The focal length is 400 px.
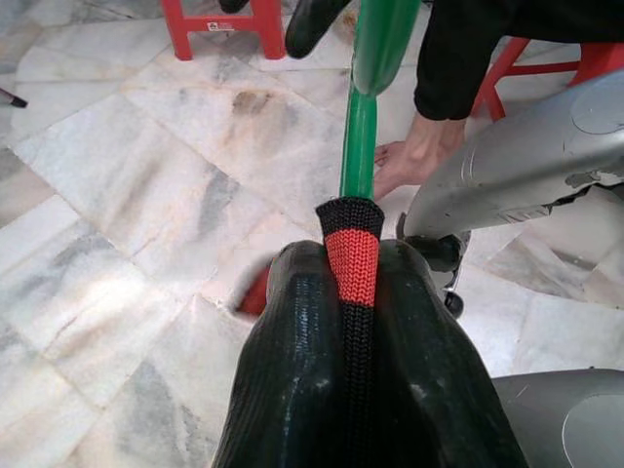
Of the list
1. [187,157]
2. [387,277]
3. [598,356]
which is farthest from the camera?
[187,157]

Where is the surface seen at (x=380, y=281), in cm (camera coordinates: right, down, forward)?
(1.2, 0.9, 7.3)

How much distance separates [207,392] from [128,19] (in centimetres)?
115.3

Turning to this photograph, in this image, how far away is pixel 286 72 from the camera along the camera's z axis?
3.758ft

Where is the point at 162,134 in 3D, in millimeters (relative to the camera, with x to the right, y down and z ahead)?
(-418, -266, 1061)

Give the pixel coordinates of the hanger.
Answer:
(360, 136)

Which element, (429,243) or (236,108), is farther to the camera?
(236,108)

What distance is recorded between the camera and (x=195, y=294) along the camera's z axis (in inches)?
35.05

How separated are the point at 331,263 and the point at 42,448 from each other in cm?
99.7

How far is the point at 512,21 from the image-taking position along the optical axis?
591 mm

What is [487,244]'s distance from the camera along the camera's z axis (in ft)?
3.024

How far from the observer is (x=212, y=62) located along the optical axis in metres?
1.162

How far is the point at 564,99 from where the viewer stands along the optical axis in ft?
0.983

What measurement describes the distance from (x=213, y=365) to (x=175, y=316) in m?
0.140

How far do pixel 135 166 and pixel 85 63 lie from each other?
416 millimetres

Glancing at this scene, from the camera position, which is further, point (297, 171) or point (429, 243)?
point (297, 171)

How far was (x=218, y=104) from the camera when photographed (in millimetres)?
1096

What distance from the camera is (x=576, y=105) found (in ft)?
0.943
